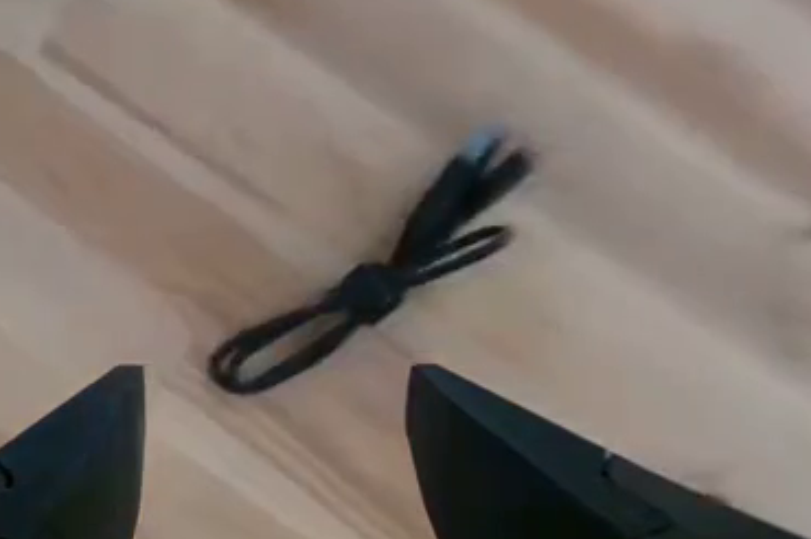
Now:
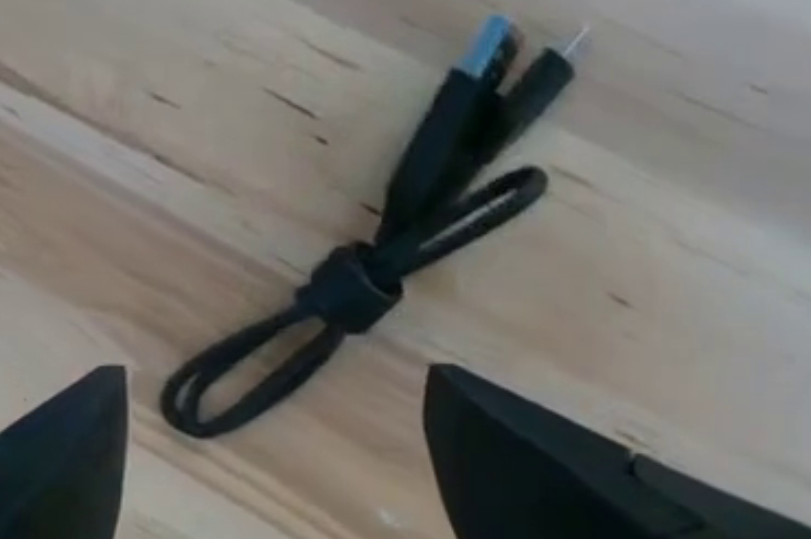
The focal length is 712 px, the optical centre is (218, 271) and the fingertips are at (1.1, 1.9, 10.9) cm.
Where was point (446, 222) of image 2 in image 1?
[439, 255]
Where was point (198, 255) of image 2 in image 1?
[254, 257]
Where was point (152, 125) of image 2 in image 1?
[235, 159]
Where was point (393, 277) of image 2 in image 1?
[398, 289]
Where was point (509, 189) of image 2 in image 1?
[483, 238]
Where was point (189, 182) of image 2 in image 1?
[255, 203]
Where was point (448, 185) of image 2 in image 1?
[443, 230]
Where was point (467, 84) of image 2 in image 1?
[465, 164]
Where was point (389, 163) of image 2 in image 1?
[401, 210]
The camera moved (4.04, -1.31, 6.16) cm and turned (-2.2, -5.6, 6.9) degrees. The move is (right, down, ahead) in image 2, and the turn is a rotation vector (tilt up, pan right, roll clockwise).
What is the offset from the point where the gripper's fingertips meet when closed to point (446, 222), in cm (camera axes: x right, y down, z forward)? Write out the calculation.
Match in image 1: (439, 255)
Lens distortion: small
Without the rotation = (439, 255) rotated by (2.2, 5.6, -6.9) degrees = (513, 195)
Shift in x = 513 - 446 = 67 px
Pixels from centre = 513 - 218 = 295 px
Depth = (focal length * move right - pixels from centre * move ahead) / shift = (712 * 4.04 - 295 * 6.16) / 67 = (2876.48 - 1817.2) / 67 = 1059.28 / 67 = 15.8 cm
Right of the camera = (x - centre x) * depth / focal length = (446 - 218) * 15.8 / 712 = 5.1 cm
Down from the camera = (y - centre y) * depth / focal length = (222 - 271) * 15.8 / 712 = -1.1 cm
From the fingertips = (right, down, depth) - fingertips = (5.1, -1.1, 15.8) - (1.1, 1.9, 10.9) = (4.0, -3.0, 4.9) cm
Between the fingers? no
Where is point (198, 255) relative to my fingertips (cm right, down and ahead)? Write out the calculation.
Match in image 1: (254, 257)
Lens distortion: small
Without the rotation = (254, 257) rotated by (2.2, 5.6, -6.9) degrees = (321, 221)
Shift in x = 321 - 198 = 123 px
Pixels from centre = 321 - 218 = 103 px
Depth = (focal length * move right - pixels from centre * move ahead) / shift = (712 * 4.04 - 103 * 6.16) / 123 = (2876.48 - 634.48) / 123 = 2242 / 123 = 18.2 cm
Right of the camera = (x - centre x) * depth / focal length = (198 - 218) * 18.2 / 712 = -0.5 cm
Down from the camera = (y - centre y) * depth / focal length = (255 - 271) * 18.2 / 712 = -0.4 cm
From the fingertips = (right, down, depth) - fingertips = (-0.5, -0.4, 18.2) - (1.1, 1.9, 10.9) = (-1.6, -2.3, 7.3) cm
Between the fingers? no
